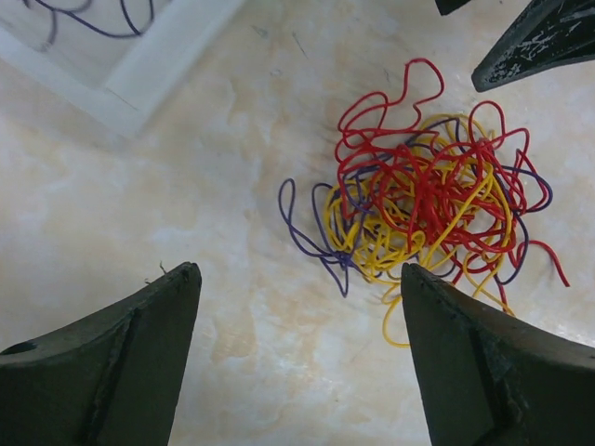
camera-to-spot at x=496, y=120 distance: 25.7 cm
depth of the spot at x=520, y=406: 6.7 cm
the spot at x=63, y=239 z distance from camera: 24.2 cm
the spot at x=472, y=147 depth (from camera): 24.0 cm
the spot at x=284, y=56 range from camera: 24.2 cm
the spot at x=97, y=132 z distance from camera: 23.7 cm
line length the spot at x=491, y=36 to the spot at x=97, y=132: 25.0 cm
